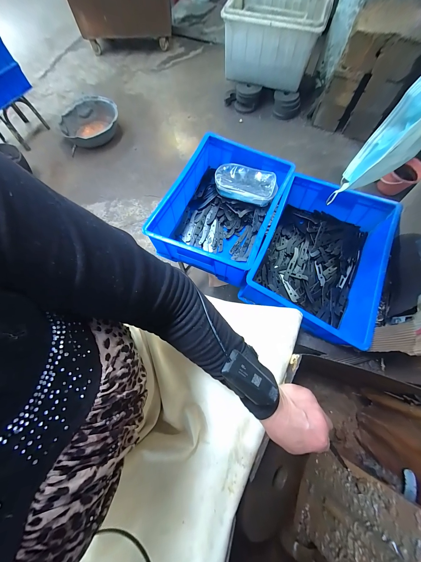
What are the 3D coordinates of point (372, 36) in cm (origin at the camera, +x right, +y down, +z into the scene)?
(96.7, -146.2, 120.8)

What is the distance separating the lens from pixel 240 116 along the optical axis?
1.799m

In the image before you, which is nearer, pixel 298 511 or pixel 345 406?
pixel 298 511

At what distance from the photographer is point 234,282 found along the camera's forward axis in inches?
23.73

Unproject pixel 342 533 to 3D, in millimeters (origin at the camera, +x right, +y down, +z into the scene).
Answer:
(218, 417, 334)

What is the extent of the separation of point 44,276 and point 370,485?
0.539 metres

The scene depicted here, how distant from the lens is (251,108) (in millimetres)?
1760

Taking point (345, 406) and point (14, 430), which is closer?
point (14, 430)

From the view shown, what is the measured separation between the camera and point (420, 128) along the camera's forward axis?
27.0cm

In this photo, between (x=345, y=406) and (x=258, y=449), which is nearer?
(x=258, y=449)

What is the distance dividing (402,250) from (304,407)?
47.3 cm

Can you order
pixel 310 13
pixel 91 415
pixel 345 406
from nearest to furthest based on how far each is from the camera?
pixel 91 415, pixel 345 406, pixel 310 13

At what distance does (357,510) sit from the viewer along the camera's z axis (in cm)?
33.0

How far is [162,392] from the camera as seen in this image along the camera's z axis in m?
0.361

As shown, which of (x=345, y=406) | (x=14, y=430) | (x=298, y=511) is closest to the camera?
(x=14, y=430)

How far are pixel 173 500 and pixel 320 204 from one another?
0.803 m

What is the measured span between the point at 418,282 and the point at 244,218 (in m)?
0.466

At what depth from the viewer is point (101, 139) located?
5.316 feet

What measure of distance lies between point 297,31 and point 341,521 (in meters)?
2.343

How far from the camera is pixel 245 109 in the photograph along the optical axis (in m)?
1.753

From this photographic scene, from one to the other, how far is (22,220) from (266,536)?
60.5 cm

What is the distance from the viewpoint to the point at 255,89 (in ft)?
5.630

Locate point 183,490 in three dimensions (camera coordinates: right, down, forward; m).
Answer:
(-0.047, 0.359, 0.347)
